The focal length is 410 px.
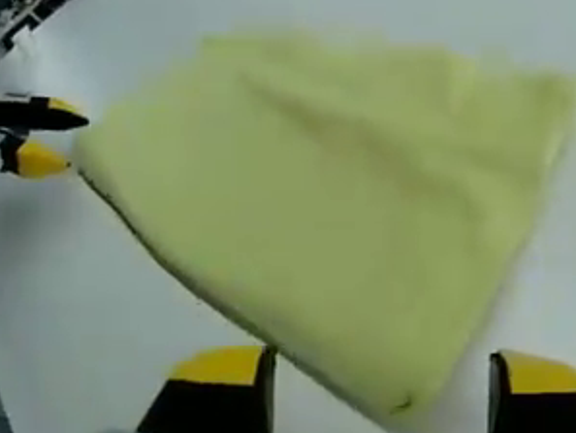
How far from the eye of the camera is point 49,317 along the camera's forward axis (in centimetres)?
25.2

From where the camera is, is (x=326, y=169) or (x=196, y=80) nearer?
(x=326, y=169)

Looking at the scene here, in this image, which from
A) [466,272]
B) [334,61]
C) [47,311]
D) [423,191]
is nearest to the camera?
[466,272]

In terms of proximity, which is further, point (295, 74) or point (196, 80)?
point (196, 80)

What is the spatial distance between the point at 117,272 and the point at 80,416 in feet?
0.32

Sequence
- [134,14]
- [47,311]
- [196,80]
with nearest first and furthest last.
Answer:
[47,311] < [196,80] < [134,14]

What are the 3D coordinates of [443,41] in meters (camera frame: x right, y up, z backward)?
(0.116, 0.133, -0.277)

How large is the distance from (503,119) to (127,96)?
1.252ft

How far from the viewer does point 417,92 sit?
0.25 metres

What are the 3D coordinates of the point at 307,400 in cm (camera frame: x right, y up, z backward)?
(0.5, -7.8, -16.1)

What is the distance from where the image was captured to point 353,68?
286 mm

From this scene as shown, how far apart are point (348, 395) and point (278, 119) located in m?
0.19

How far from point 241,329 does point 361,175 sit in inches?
4.06

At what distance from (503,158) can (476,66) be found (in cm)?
9.4

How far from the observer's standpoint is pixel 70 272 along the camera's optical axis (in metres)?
0.27

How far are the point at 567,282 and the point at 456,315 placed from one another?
0.05 meters

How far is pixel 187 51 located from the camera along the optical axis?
43.8cm

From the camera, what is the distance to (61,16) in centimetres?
119.6

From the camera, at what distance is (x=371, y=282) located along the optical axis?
182 millimetres

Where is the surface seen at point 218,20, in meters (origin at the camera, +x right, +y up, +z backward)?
(-0.097, 0.240, -0.470)

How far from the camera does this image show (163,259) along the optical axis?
0.24m

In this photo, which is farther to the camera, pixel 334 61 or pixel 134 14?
pixel 134 14

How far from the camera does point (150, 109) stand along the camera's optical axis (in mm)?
371
